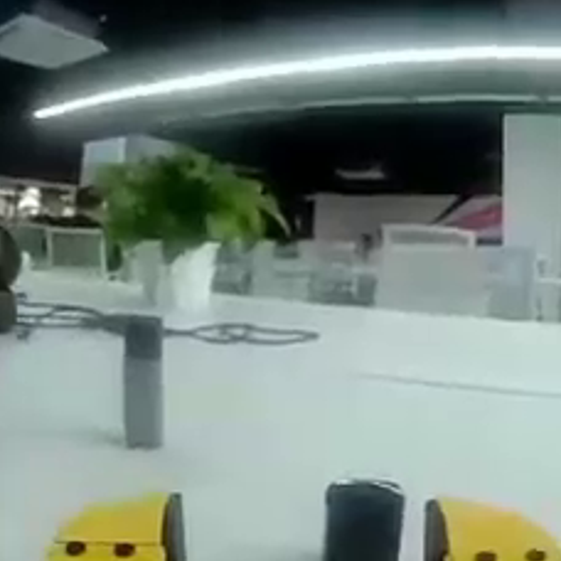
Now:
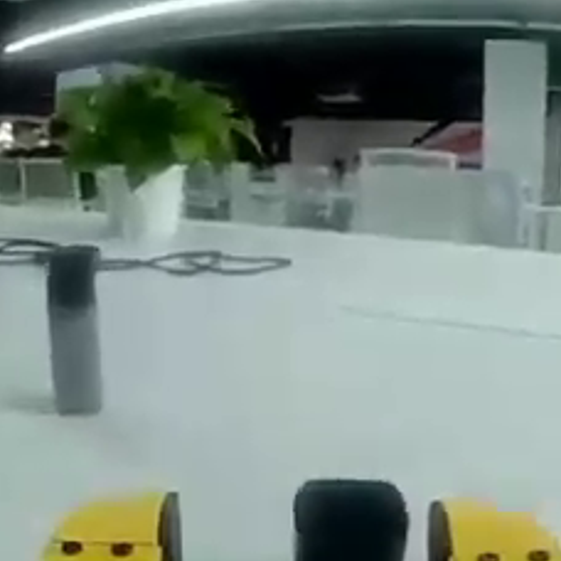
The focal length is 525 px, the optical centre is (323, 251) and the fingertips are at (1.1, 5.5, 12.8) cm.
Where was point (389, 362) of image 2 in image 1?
[407, 416]
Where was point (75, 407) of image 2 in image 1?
[143, 442]
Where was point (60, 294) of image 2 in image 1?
[131, 348]
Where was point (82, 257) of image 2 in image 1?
[154, 321]
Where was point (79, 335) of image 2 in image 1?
[147, 383]
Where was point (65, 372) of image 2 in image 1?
[135, 413]
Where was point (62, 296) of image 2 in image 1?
[133, 350]
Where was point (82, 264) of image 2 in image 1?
[154, 327]
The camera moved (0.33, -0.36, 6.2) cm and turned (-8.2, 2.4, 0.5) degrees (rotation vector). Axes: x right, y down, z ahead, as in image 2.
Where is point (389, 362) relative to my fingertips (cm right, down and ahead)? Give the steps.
Match in image 1: (407, 416)
Lens distortion: too large to triangulate
Depth by eye: about 33.8 cm
Right of the camera: about 4.3 cm
Down from the camera: about 7.3 cm
From the fingertips = (right, down, depth) - fingertips = (4.3, 7.3, 33.8) - (1.1, 5.5, 12.8) = (3.2, 1.8, 21.0) cm
Between the fingers? no
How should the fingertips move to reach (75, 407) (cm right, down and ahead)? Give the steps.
Match in image 1: (143, 442)
Lens distortion: too large to triangulate
Depth by eye: about 23.3 cm
Right of the camera: about -12.4 cm
Down from the camera: about 7.8 cm
From the fingertips = (right, down, depth) - fingertips = (-12.4, 7.8, 23.3) - (1.1, 5.5, 12.8) = (-13.5, 2.3, 10.5) cm
Between the fingers? no
